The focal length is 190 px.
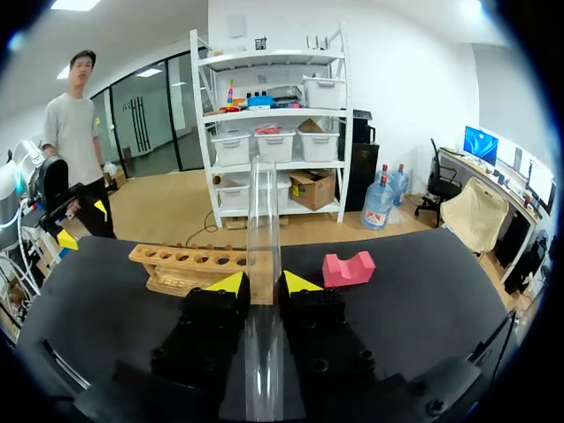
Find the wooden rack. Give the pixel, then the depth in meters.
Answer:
(188, 262), 0.224 meters

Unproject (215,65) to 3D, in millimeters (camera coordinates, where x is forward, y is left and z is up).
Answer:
(1083, 510, 1172)

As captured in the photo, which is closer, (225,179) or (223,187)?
(223,187)

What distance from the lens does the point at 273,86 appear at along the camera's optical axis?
1.483 metres

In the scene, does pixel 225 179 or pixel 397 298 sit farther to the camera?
pixel 225 179

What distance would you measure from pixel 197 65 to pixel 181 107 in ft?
6.936

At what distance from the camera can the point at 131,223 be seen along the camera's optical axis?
68.87 inches

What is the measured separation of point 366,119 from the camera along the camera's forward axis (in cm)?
152.5

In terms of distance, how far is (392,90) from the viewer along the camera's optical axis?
1.492 m

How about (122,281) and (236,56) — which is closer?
(122,281)

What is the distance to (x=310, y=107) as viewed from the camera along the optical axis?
3.925 ft

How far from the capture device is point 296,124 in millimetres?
1632

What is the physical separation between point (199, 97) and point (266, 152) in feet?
2.217

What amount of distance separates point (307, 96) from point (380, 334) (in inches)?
56.17

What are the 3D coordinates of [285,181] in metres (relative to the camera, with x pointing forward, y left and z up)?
(1.561, -0.030, 0.249)

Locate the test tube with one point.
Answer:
[264,211]

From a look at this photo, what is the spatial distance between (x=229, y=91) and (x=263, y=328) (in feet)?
5.425

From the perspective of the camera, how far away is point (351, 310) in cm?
24.7

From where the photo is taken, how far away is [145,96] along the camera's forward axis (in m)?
2.311

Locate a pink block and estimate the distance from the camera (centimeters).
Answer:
(346, 267), 29.3 centimeters
